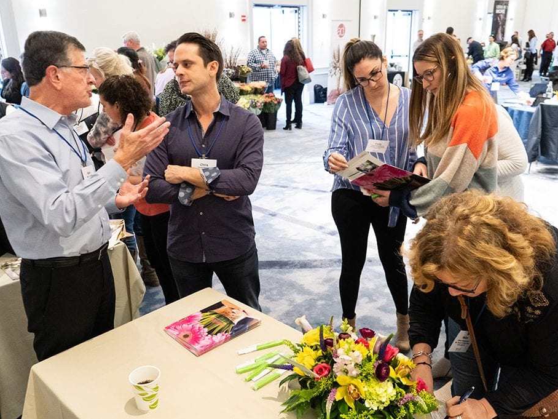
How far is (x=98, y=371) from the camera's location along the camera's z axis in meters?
1.40

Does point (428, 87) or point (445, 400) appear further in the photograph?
point (428, 87)

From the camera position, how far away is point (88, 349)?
4.95 feet

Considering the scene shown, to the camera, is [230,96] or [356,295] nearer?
[356,295]

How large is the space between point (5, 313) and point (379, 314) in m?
2.00

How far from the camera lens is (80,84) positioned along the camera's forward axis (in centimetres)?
159

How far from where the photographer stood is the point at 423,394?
1.10m

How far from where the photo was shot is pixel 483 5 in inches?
759

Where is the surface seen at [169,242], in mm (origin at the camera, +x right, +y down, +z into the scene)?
(-465, 139, 2009)

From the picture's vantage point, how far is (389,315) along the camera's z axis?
2.87 metres

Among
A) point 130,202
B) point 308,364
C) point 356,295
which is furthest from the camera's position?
point 356,295

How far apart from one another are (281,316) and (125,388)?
165 cm

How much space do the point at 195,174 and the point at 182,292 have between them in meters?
0.58

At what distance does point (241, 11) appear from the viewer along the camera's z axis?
10.8 meters

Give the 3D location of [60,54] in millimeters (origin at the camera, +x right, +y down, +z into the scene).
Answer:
(-702, -498, 1517)

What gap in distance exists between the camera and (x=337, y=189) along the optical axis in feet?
7.58

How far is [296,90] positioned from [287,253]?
546 centimetres

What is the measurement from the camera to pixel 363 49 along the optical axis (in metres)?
2.10

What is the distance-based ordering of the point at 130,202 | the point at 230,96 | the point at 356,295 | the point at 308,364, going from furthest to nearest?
the point at 230,96 > the point at 356,295 > the point at 130,202 > the point at 308,364

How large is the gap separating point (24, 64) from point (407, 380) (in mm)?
1487

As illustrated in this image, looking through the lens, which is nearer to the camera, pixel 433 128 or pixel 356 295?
pixel 433 128

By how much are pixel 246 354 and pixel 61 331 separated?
690mm

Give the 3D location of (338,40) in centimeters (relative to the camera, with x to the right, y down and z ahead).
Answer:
(163, -463, 1284)
